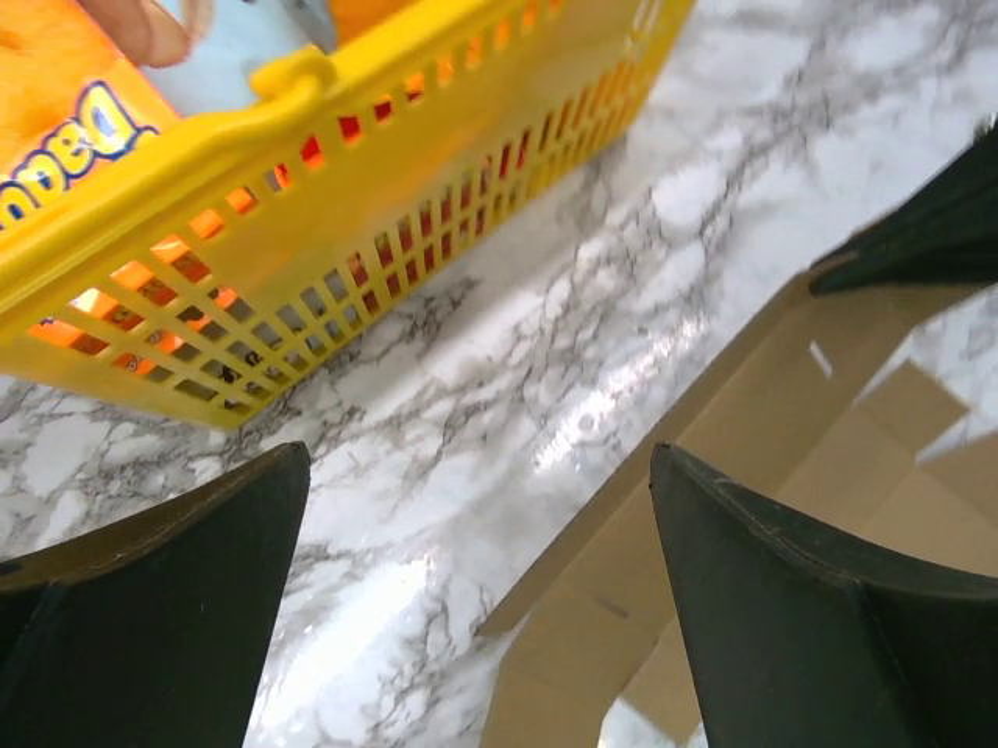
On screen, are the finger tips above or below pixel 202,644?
In the photo, the finger tips are above pixel 202,644.
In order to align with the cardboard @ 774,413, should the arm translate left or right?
That's right.
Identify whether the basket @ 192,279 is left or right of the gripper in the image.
left
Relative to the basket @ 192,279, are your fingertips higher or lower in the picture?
In the picture, the fingertips appear lower than the basket @ 192,279.
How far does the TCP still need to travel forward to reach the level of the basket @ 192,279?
Roughly 10.5 centimetres ahead of the tips.
